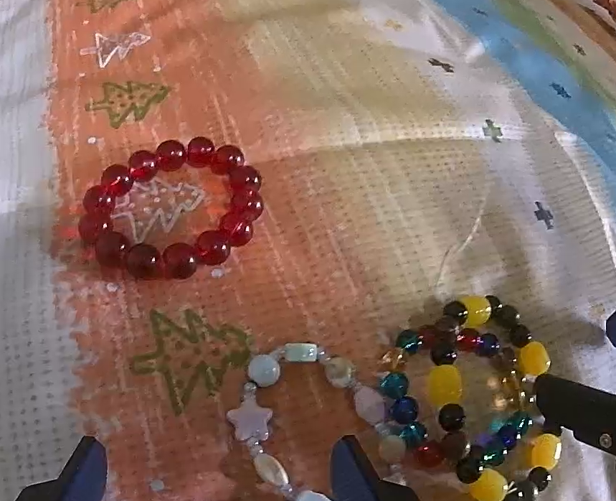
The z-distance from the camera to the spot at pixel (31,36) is 0.22 metres.
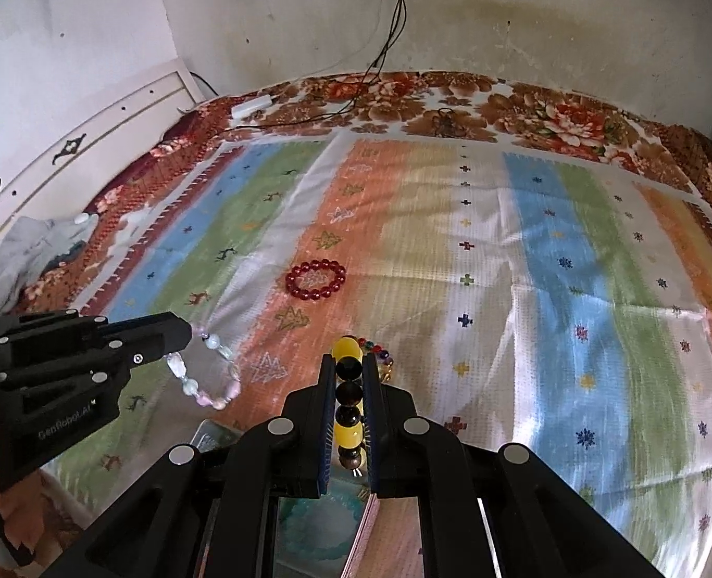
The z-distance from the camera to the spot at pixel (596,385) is 0.25 metres.
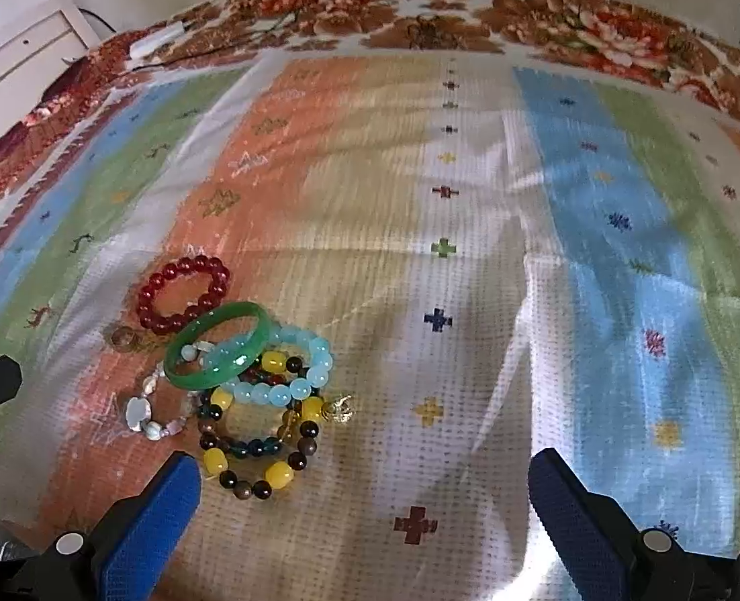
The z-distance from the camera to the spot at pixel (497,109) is 0.40 metres.
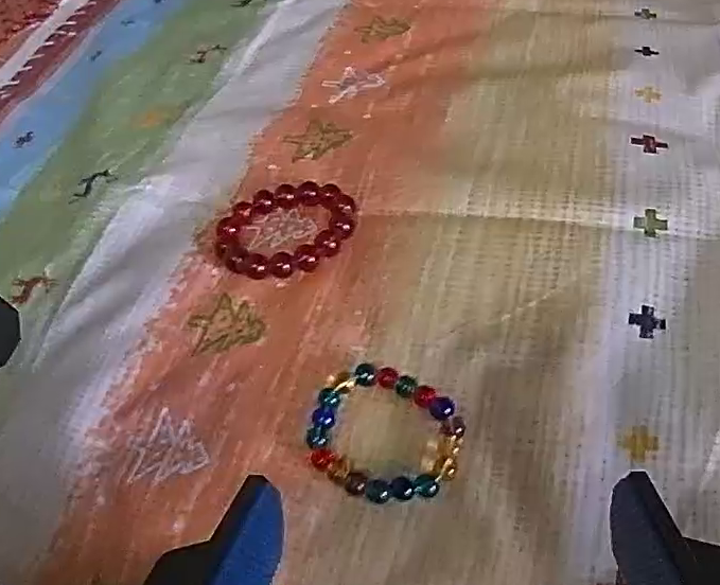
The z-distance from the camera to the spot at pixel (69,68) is 0.54 metres.
